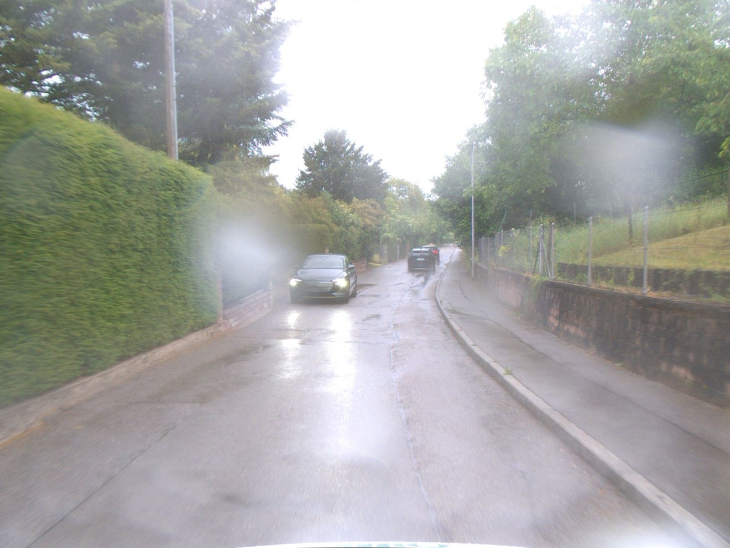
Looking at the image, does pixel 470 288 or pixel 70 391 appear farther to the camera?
pixel 470 288

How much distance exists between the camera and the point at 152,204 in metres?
9.75

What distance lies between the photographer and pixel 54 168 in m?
6.75

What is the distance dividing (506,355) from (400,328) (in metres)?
5.41

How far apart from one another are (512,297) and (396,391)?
11.1 meters

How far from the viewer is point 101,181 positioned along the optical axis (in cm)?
788

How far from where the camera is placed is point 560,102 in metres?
23.6

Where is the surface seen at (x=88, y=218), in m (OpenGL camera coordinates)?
(-2.88, 0.55, -7.62)

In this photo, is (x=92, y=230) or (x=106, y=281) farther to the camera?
(x=106, y=281)

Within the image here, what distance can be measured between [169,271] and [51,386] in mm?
4022

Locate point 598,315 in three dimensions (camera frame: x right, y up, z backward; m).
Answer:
(3.61, -0.61, -11.46)

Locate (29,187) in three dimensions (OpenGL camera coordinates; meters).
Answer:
(-2.88, 0.71, -6.29)

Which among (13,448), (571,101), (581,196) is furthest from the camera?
(581,196)

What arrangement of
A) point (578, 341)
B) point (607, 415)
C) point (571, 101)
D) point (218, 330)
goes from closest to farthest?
point (607, 415) < point (578, 341) < point (218, 330) < point (571, 101)

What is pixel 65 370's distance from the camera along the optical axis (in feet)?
24.0

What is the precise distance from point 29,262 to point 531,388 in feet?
17.8

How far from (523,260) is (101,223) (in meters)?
12.5

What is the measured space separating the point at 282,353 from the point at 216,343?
1.60 metres

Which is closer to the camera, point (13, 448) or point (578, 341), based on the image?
point (13, 448)

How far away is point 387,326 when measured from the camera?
54.4 feet

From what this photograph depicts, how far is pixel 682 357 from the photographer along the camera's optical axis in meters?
8.35

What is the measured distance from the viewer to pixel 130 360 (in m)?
9.49

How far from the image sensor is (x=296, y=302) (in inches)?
915
